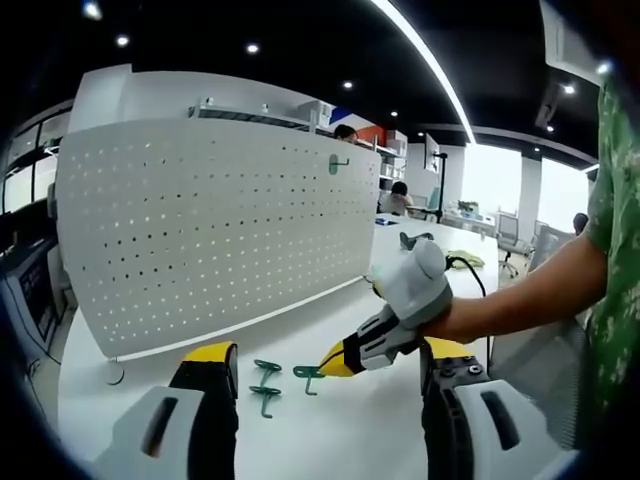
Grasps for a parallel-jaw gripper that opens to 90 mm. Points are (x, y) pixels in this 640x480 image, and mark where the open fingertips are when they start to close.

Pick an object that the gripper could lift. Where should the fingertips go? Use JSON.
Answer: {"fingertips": [[255, 375], [280, 364]]}

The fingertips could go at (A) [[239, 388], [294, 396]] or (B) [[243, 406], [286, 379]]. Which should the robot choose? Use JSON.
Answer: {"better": "A", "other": "blocked"}

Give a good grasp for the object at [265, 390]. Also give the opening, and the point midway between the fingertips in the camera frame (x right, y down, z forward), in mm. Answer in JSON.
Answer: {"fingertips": [[251, 406], [274, 385]], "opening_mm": 52, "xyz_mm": [-85, 208, 228]}

